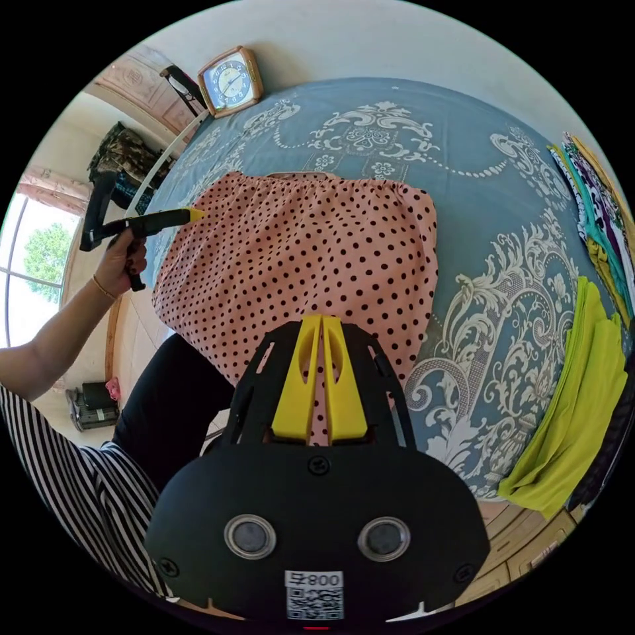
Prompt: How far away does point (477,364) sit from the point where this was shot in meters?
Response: Approx. 0.173 m

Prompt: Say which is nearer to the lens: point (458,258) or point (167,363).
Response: Point (458,258)

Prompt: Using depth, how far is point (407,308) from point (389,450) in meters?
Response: Approx. 0.177 m

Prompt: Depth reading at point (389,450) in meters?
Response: Approx. 0.048 m

